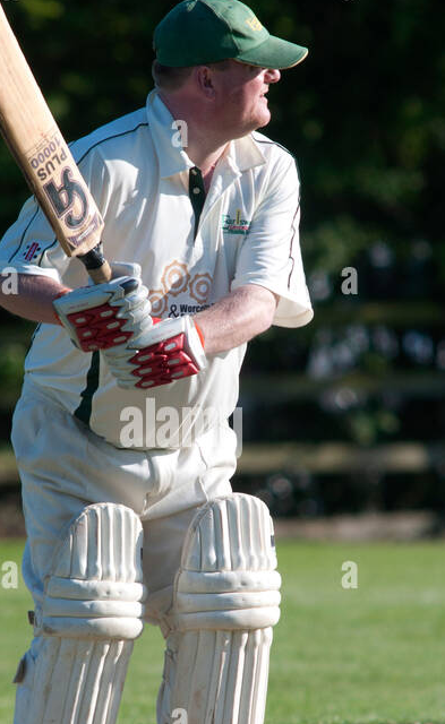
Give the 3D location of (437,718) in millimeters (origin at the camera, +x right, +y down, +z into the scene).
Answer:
(746, 1239, 14791)

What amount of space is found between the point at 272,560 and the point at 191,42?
1204 mm

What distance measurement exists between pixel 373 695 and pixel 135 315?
7.30 m

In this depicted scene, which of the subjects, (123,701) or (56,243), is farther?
(123,701)

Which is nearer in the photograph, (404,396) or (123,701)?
(123,701)

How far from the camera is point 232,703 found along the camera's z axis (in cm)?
950

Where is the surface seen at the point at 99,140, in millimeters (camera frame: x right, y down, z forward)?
(-283, -508, 9813)

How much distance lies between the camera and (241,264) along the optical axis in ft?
32.4

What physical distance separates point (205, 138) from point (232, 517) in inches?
37.3

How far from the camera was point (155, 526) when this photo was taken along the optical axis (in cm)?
991

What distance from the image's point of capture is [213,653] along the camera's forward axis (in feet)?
31.1

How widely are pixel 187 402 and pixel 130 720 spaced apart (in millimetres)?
5715

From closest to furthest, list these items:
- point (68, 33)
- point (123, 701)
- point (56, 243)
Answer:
point (56, 243) < point (123, 701) < point (68, 33)

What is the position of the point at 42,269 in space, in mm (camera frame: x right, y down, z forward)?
(-396, -203, 9397)

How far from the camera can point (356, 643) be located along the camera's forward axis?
19.3 metres

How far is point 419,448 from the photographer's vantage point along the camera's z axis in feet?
110

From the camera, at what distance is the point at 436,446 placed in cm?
3395

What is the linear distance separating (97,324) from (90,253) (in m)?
0.29

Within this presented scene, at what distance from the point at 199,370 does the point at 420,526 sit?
2368cm

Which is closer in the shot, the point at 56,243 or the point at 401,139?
the point at 56,243

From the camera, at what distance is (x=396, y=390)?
110 feet

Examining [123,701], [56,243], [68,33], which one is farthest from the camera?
[68,33]

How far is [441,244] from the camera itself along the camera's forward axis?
33432 mm
